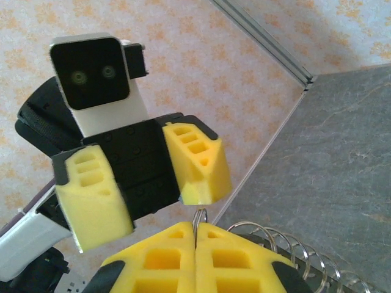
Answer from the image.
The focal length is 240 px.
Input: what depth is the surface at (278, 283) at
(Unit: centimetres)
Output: Estimated at 5.4 centimetres.
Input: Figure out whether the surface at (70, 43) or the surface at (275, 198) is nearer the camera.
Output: The surface at (70, 43) is nearer the lens.
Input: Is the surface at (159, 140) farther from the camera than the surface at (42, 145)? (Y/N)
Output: N
